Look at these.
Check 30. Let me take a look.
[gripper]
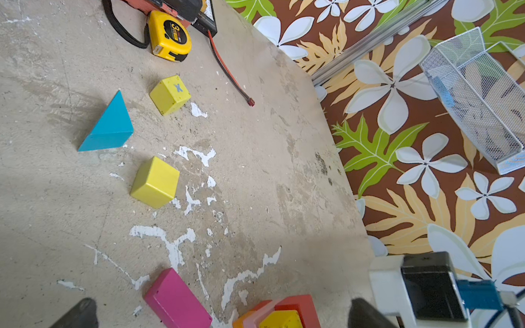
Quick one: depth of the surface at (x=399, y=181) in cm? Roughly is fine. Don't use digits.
seventy-six centimetres

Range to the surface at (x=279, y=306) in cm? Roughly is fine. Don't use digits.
twenty-seven centimetres

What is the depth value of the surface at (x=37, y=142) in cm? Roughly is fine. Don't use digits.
seventeen centimetres

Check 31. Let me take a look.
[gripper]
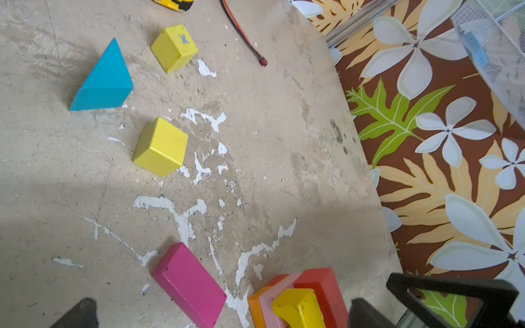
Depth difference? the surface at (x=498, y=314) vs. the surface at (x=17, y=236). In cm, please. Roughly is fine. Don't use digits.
nine centimetres

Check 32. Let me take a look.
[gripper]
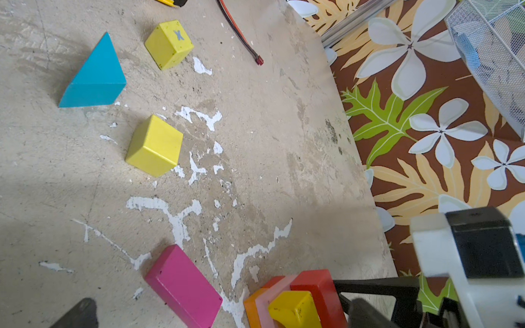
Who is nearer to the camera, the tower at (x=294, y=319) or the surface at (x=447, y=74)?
the tower at (x=294, y=319)

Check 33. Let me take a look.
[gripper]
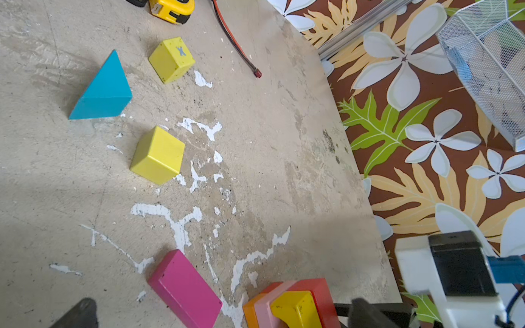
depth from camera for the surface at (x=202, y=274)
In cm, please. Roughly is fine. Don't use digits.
twenty-two centimetres

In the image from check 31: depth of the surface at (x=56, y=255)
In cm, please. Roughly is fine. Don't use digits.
thirteen centimetres

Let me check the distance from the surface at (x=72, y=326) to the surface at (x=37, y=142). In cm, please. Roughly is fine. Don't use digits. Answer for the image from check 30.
seventeen centimetres

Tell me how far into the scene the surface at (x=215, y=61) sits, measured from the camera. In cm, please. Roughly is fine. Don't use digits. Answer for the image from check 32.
thirty-three centimetres

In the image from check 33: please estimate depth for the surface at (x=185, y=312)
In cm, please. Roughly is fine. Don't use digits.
eighteen centimetres

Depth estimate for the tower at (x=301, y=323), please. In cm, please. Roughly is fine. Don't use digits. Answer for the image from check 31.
twenty-one centimetres

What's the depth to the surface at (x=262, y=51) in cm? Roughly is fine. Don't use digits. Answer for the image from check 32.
forty-five centimetres

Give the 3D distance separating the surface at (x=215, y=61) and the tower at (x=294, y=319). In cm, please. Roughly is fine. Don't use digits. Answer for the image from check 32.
twenty-eight centimetres

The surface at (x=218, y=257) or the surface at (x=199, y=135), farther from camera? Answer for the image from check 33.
the surface at (x=199, y=135)

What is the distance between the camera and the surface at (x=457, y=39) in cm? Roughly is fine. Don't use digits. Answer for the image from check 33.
sixty-two centimetres

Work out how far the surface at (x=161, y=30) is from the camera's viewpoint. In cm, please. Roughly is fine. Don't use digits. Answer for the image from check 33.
twenty-eight centimetres

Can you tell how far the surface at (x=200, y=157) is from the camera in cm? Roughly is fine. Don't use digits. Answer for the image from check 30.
thirty-one centimetres

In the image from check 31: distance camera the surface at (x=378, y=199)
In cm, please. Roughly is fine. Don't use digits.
sixty-nine centimetres

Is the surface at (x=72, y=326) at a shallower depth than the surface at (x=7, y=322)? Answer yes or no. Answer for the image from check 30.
yes

